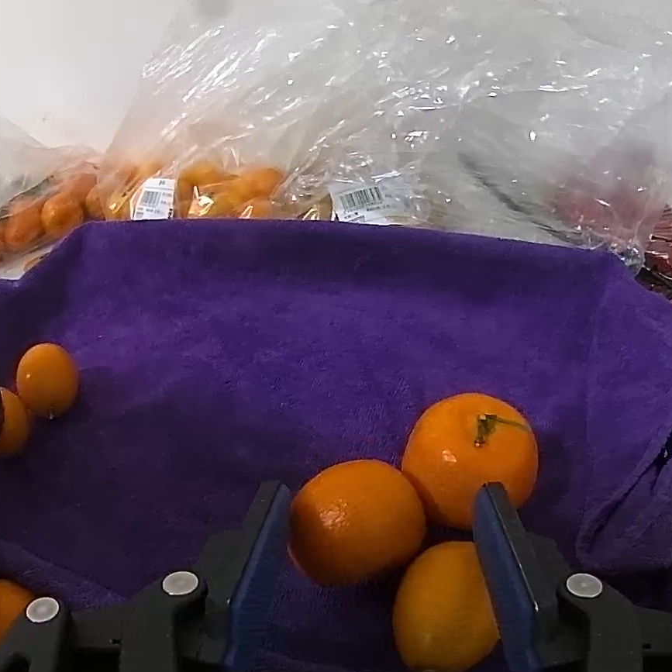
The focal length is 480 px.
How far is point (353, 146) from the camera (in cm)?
25.3
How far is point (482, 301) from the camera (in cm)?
23.3
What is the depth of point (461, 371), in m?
0.21
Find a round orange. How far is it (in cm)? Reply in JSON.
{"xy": [357, 521], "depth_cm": 11.9}
